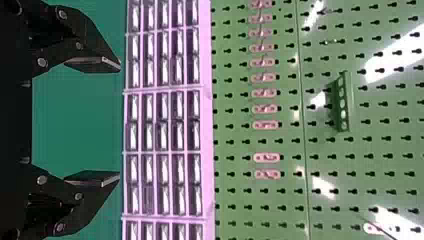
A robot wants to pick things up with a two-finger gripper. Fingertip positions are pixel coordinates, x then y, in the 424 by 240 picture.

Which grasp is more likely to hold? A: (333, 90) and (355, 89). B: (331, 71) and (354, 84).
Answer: A

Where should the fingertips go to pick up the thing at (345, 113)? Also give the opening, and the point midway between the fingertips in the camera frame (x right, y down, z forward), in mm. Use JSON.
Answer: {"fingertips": [[332, 97], [358, 108]], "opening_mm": 74, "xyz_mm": [370, -54, 598]}

